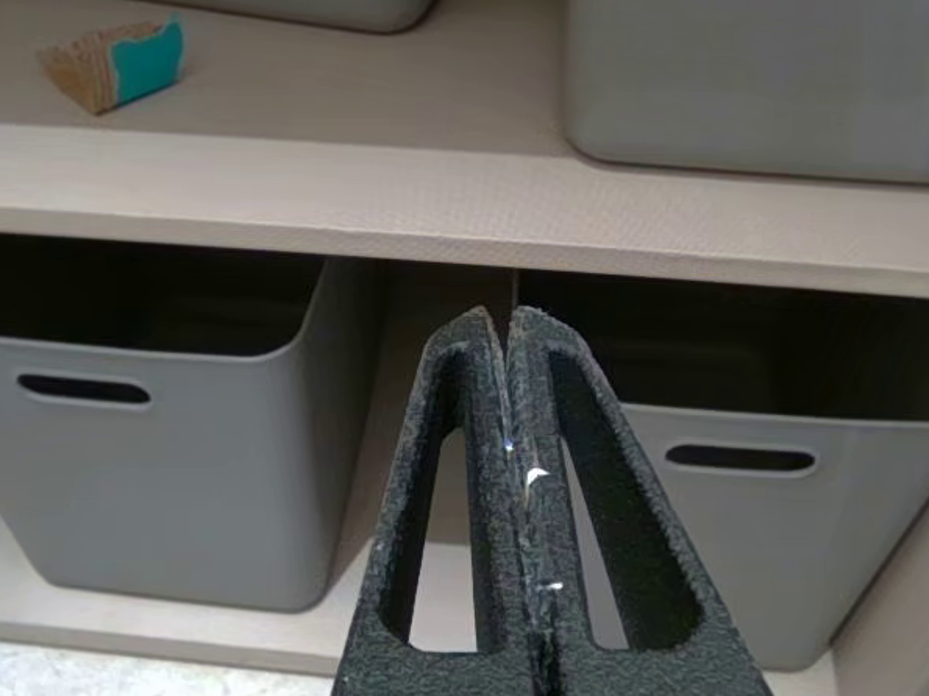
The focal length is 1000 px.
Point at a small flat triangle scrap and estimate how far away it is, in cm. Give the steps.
Pixel: (114, 64)
Opposite edges: (55, 87), (185, 45)
Size in pixels = √((185 - 55)² + (87 - 45)²) = 137 px
Real size ≈ 7.5 cm
Depth = focal length × real size / size in pixels = 1000 × 7.5 / 137 = 54.7 cm
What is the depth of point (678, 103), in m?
0.45
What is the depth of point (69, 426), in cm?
61.3
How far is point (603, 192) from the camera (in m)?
0.47
